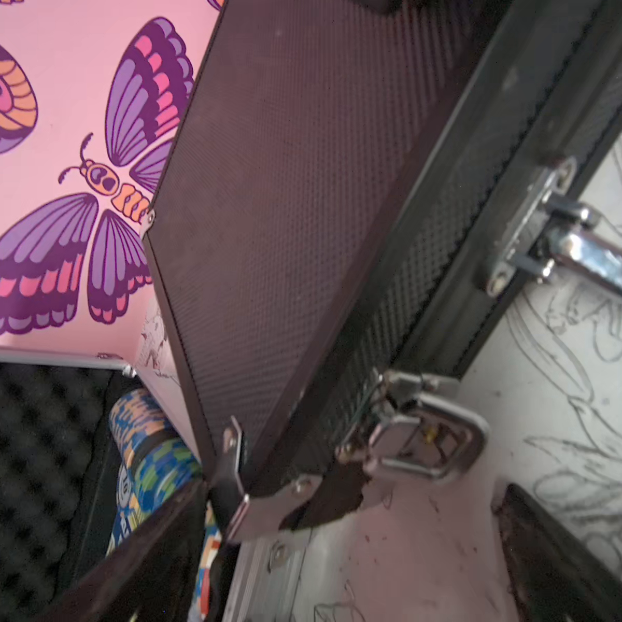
In this camera frame, the fingers aim at the large dark-grey ribbed case near (367, 130) once they move up.
Depth-wise, along the approach, the large dark-grey ribbed case near (367, 130) lies in front of the fingers by 27 mm.
